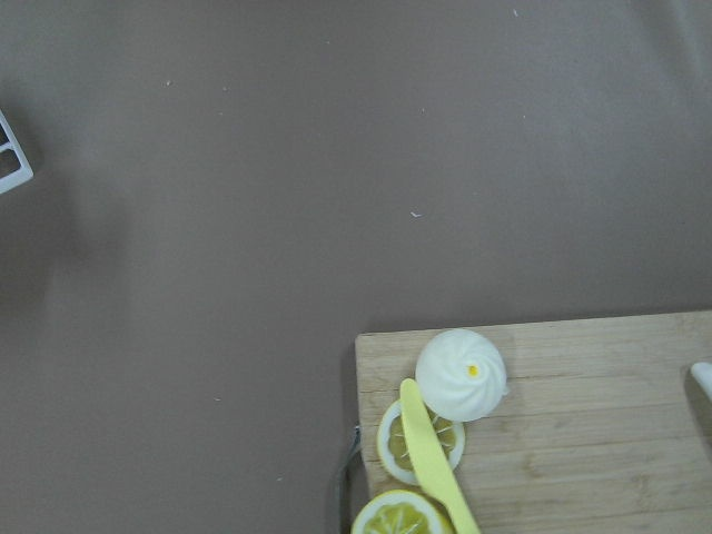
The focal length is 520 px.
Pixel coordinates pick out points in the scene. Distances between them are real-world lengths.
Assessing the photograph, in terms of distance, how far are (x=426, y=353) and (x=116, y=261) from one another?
0.780ft

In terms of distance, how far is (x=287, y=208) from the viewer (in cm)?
40.5

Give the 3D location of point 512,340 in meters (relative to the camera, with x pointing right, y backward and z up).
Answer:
(0.112, -0.371, -0.051)

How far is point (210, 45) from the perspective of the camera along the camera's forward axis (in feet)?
1.45

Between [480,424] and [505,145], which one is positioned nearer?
[480,424]

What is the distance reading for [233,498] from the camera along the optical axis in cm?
34.6

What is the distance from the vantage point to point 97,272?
38.3 centimetres

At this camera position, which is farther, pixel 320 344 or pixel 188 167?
pixel 188 167

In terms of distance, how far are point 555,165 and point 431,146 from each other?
105mm

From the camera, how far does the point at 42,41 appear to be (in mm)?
435

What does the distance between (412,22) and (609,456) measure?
383 mm

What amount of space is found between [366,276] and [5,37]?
0.37 meters

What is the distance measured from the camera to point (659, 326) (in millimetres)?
380

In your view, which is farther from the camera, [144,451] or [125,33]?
[125,33]

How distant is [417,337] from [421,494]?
0.335 ft

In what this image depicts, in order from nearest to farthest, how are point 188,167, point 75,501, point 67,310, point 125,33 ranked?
point 75,501 → point 67,310 → point 188,167 → point 125,33

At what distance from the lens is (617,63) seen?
46.0cm

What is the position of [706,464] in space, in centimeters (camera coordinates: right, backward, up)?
(24.2, -35.5, -13.4)

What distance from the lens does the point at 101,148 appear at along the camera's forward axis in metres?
0.41

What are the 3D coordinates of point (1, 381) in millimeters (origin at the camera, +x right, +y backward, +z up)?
(-247, -358, -77)

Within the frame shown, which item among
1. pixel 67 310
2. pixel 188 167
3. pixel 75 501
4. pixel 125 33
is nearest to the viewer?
pixel 75 501

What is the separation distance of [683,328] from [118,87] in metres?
0.48

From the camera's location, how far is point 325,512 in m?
0.35
